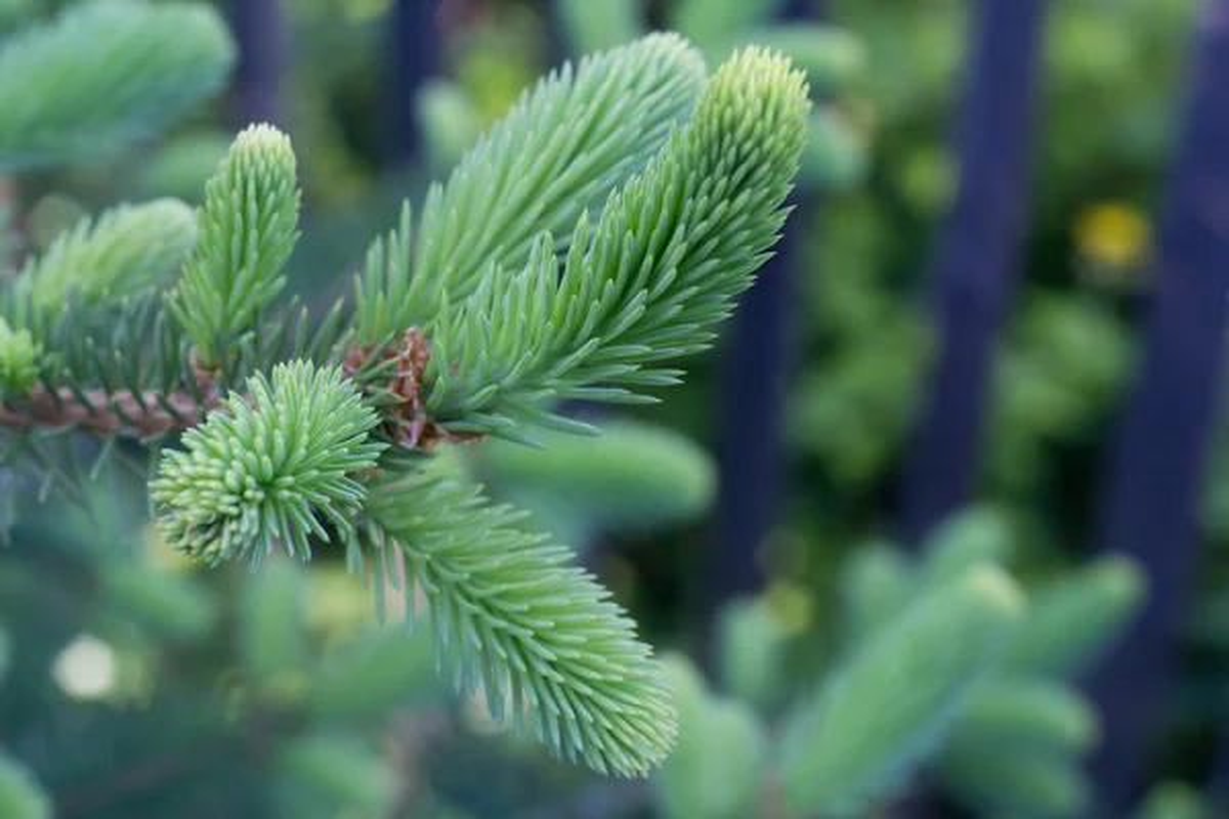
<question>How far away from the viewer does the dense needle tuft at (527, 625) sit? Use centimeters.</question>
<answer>I'd estimate 23.6 cm.</answer>
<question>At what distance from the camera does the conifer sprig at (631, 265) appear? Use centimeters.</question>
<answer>It's roughly 23.0 cm from the lens.</answer>
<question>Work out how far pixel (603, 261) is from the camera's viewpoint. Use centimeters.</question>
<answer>23.0 cm.</answer>
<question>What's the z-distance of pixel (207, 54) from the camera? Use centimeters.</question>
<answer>Roughly 31.7 cm from the viewpoint.</answer>
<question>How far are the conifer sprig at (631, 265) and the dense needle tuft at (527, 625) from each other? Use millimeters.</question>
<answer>About 47 mm.</answer>
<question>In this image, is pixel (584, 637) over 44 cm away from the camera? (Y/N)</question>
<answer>N.</answer>
